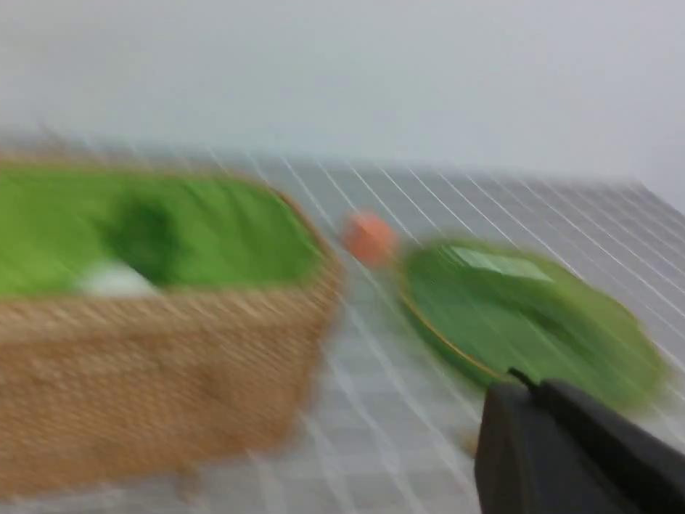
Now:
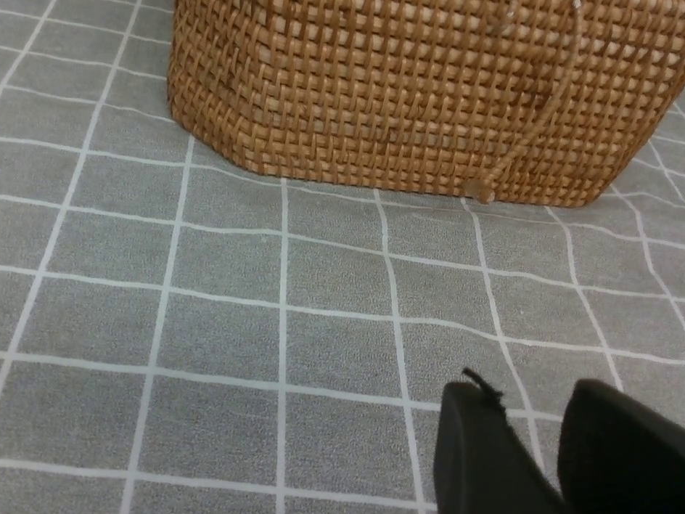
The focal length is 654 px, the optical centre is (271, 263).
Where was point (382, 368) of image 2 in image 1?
out of view
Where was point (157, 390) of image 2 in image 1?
out of view
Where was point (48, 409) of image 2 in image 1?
out of view
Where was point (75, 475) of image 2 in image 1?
out of view
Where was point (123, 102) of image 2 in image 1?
out of view
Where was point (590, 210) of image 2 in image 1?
[284, 444]
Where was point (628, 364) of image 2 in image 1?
out of view
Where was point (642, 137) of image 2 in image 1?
[300, 392]
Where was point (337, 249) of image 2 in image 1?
out of view
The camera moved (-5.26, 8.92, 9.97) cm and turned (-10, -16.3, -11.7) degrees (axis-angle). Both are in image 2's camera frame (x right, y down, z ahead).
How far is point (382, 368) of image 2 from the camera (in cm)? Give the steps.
Same point in image 1: out of view, so can't triangulate
Depth ≈ 26.2 cm
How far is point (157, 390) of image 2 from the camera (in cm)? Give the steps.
Same point in image 1: out of view, so can't triangulate
Depth ≈ 23.6 cm
